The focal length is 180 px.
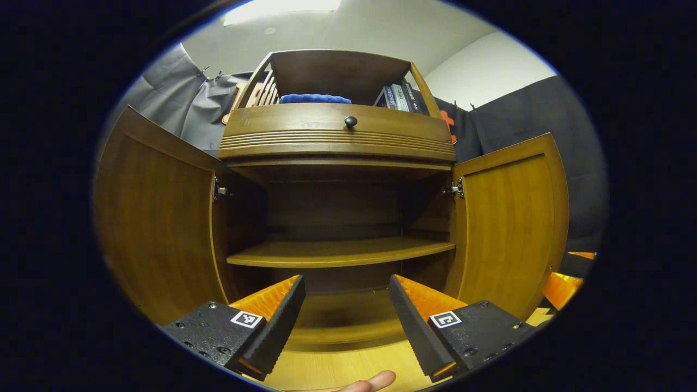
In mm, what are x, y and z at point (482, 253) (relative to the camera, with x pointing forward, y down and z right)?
(256, 125, 271)

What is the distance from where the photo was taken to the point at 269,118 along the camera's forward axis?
29.1 centimetres

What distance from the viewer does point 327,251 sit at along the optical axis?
1.278ft

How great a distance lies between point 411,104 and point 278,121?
429mm

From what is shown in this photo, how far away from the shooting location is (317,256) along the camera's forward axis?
33.3cm

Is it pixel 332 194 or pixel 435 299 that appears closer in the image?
pixel 435 299

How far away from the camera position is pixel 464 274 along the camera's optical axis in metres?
0.293

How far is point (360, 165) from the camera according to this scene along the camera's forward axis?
0.321 m

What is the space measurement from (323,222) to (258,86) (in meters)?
0.829

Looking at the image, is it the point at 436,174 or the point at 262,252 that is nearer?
the point at 262,252

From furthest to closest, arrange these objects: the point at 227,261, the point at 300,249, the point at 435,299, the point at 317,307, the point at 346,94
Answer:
the point at 346,94 > the point at 317,307 > the point at 300,249 > the point at 227,261 > the point at 435,299

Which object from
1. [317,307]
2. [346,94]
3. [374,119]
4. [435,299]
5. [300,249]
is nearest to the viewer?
[435,299]

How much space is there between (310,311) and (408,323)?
0.531 m

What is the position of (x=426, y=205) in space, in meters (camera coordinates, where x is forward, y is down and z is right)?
(0.485, 0.023, 0.235)

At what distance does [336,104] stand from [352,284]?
710 mm

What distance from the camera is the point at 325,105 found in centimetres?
31.7

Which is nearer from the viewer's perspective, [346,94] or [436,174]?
[436,174]

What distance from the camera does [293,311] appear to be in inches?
4.01

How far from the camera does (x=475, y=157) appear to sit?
34.51 inches

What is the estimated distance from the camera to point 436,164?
13.70 inches

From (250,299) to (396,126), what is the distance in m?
0.395

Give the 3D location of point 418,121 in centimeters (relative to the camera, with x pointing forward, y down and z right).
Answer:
(34.9, -20.6, 16.7)

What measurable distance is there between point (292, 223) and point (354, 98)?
687 mm
